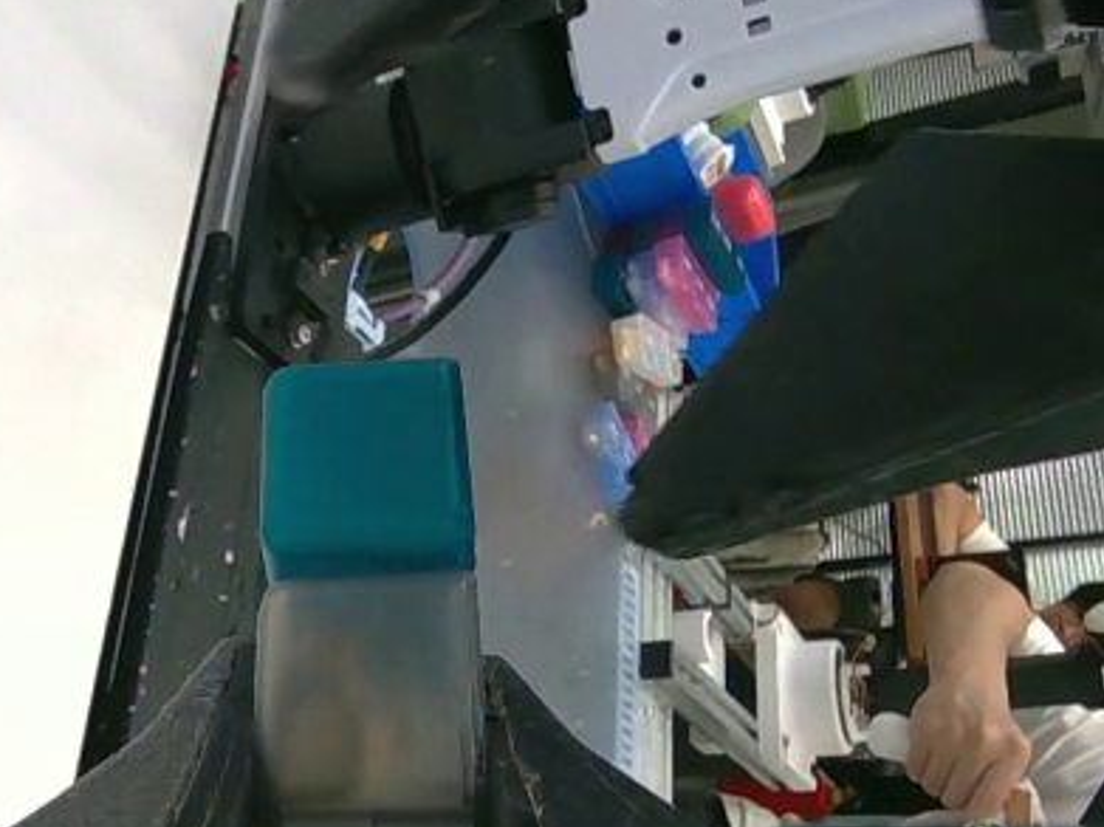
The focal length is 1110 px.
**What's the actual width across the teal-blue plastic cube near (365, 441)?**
Around 2.2 cm across.

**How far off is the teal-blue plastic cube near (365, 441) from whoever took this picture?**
Looks like 12.2 cm.

